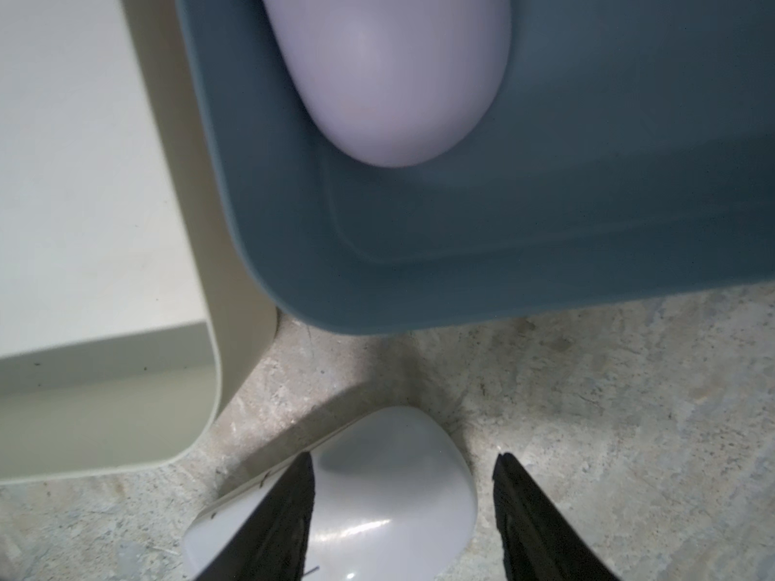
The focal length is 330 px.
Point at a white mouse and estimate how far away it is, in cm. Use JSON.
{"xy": [396, 67], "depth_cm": 7.8}
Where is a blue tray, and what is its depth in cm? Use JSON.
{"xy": [655, 166], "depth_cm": 9.6}
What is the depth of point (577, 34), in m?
0.093
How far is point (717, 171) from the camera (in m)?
0.094
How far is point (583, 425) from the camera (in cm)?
11.4
